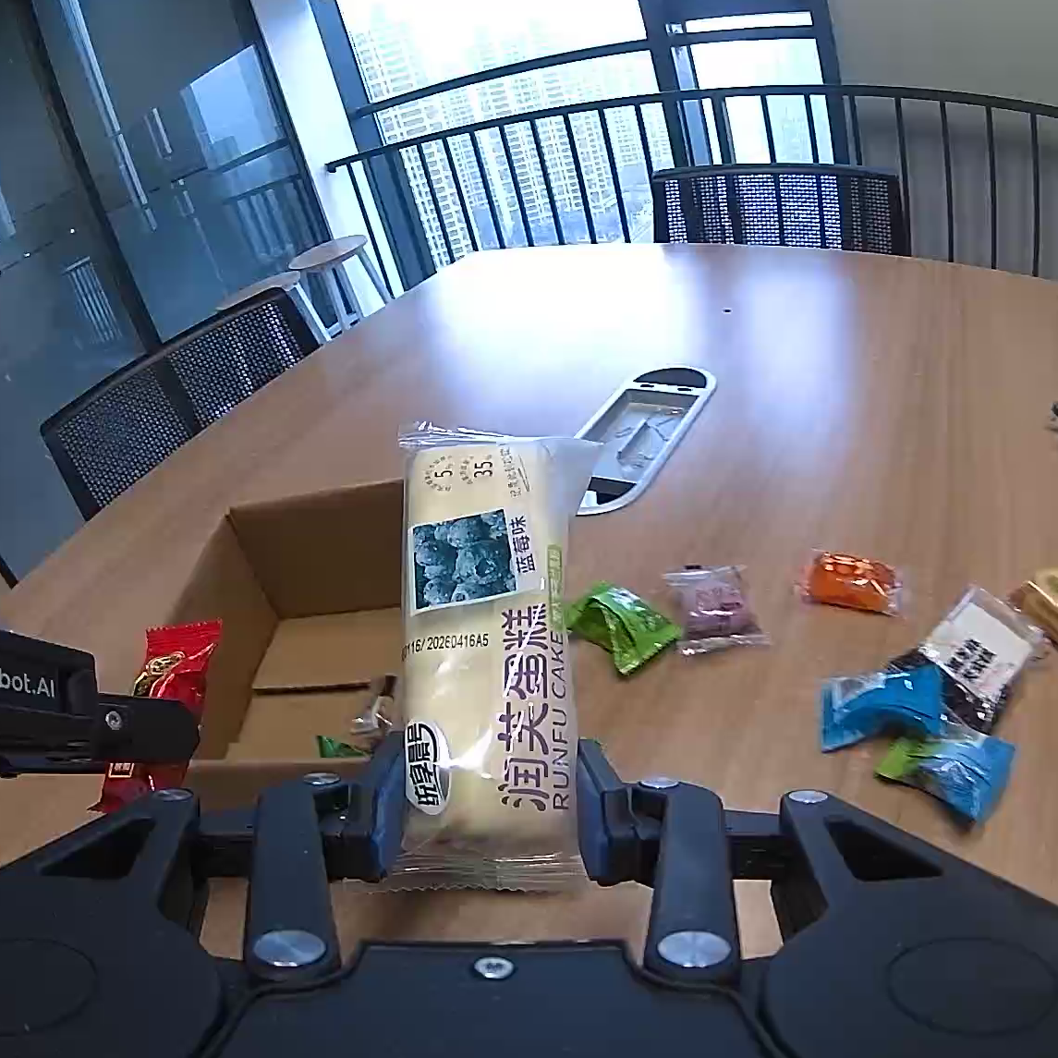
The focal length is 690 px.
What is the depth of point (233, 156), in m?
2.027
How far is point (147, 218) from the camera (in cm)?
184.2
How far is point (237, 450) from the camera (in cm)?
78.8
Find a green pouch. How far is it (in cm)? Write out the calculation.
Location: (610, 614)
Endpoints: (585, 595), (655, 655)
Size in pixels = sqrt((655 - 585)^2 + (655 - 595)^2) = 92 px
Real size ≈ 5.6 cm
Distance = focal length * real size / size in pixels = 690 * 5.6 / 92 = 42.0 cm
